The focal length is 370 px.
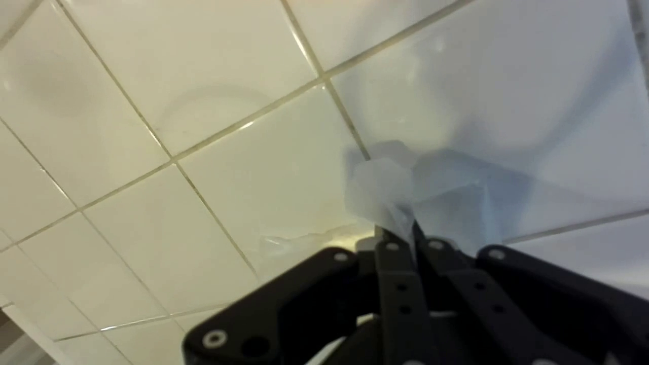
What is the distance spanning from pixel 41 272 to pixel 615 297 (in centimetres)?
42.6

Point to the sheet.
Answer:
[383, 185]

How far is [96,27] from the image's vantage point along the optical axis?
0.642 feet

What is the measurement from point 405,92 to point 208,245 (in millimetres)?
169

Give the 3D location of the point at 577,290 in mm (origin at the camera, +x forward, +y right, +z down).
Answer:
(101, 68, 29)

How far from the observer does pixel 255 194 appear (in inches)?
8.67

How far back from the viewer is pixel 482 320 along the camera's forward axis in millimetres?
85

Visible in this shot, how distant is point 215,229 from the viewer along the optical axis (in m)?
0.246

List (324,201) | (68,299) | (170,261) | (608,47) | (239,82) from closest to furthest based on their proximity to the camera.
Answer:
(608,47) < (239,82) < (324,201) < (170,261) < (68,299)

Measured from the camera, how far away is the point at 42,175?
0.273m

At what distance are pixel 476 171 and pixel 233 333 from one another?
131 mm

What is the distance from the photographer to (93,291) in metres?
0.336

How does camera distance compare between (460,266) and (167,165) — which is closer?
(460,266)

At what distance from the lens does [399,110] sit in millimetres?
169

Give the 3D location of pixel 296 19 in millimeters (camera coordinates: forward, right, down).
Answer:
(162, -13, -72)

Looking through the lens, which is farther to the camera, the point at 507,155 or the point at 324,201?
the point at 324,201

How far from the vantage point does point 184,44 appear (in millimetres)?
185

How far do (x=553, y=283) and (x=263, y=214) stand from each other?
0.159 metres
